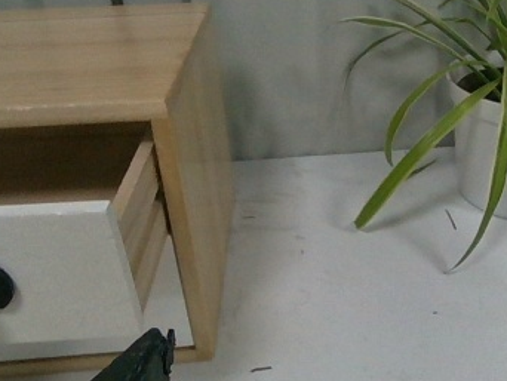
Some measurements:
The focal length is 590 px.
How far to go forward till I'm level with the drawer at pixel (12, 266)?
=> Roughly 0.135 meters.
Identify whether the drawer at pixel (12, 266) is left or right of the gripper in the image.
=> Left.
